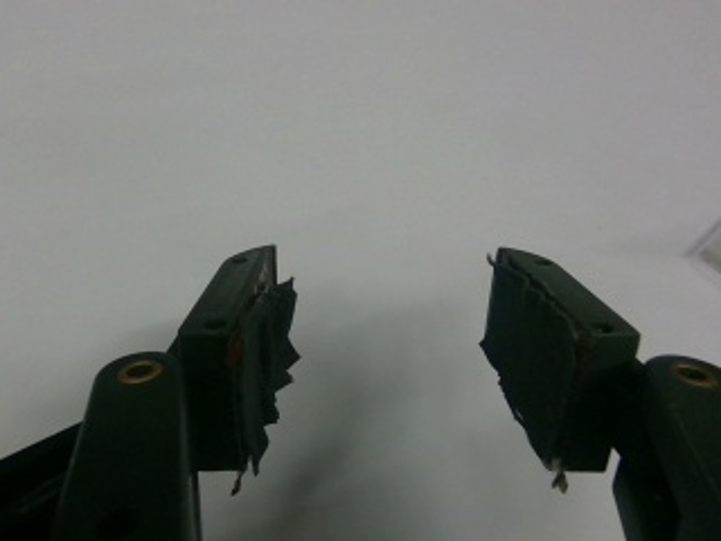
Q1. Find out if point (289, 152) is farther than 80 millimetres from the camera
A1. yes

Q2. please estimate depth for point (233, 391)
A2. 71 millimetres

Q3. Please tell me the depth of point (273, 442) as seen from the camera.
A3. 123 millimetres

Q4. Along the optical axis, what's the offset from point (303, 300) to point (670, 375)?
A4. -82 millimetres

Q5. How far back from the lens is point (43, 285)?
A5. 140 millimetres

